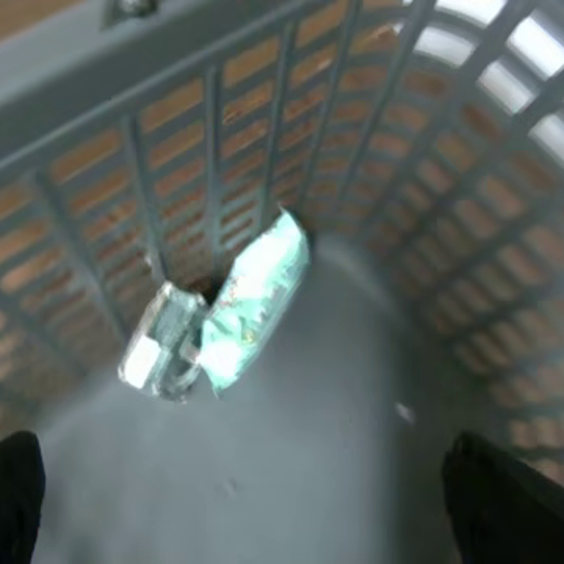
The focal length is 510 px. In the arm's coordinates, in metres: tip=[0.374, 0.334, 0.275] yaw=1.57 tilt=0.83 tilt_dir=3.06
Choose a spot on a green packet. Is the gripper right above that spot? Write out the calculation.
Green packet: pixel (245, 306)
Where the gripper would land: (201, 474)
Error right in the image ~ 0.023 m
Error up in the image ~ 0.101 m
Image right, in the arm's axes = (cos(yaw), sin(yaw)) = (cos(1.57), sin(1.57)) = (0.001, 1.000)
Image up, in the arm's axes = (-sin(yaw), cos(yaw)) = (-1.000, 0.001)
Move = error right * image right + error up * image up = 0.023 * (0.001, 1.000) + 0.101 * (-1.000, 0.001) = (-0.101, 0.023) m
New position = tip + move = (0.374, 0.334) + (-0.101, 0.023) = (0.273, 0.357) m
Distance to move = sqrt((-0.101)**2 + 0.023**2) = 0.104 m
Lined up (within 0.02 m)? 0.104 >= 0.02, so no
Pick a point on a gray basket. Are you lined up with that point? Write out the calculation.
Gray basket: pixel (204, 94)
Where the gripper would land: (201, 474)
Error right in the image ~ -0.009 m
Error up in the image ~ 0.126 m
Image right, in the arm's axes = (cos(yaw), sin(yaw)) = (cos(1.57), sin(1.57)) = (0.001, 1.000)
Image up, in the arm's axes = (-sin(yaw), cos(yaw)) = (-1.000, 0.001)
Move = error right * image right + error up * image up = -0.009 * (0.001, 1.000) + 0.126 * (-1.000, 0.001) = (-0.126, -0.009) m
New position = tip + move = (0.374, 0.334) + (-0.126, -0.009) = (0.248, 0.325) m
Distance to move = sqrt((-0.126)**2 + (-0.009)**2) = 0.126 m
Lined up (within 0.02 m)? 0.126 >= 0.02, so no
